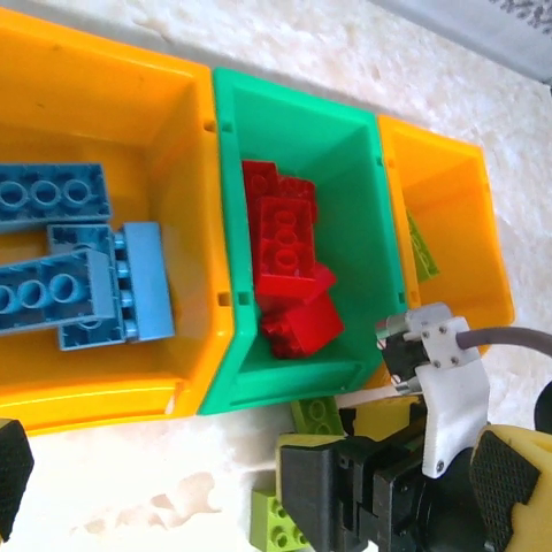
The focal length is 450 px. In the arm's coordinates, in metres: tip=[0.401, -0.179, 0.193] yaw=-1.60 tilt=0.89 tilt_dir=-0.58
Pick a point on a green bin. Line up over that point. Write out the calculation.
Green bin: pixel (346, 138)
Going straight down, the gripper lands at: (82, 420)
Gap right in the image ≈ 0.147 m
Gap up in the image ≈ 0.180 m
Image right, in the arm's axes = (cos(yaw), sin(yaw)) = (cos(-1.60), sin(-1.60)) = (-0.029, -1.000)
Image up, in the arm's axes = (-sin(yaw), cos(yaw)) = (1.000, -0.029)
Move = gap right × image right + gap up × image up = 0.147 × (-0.029, -1.000) + 0.180 × (1.000, -0.029) = (0.176, -0.152) m
Goal = tip + move = (0.401, -0.179) + (0.176, -0.152) = (0.577, -0.331) m
Distance to move = √(0.176² + (-0.152)²) = 0.233 m
Already lined up (within 0.02 m)? 0.233 ≥ 0.02, so no
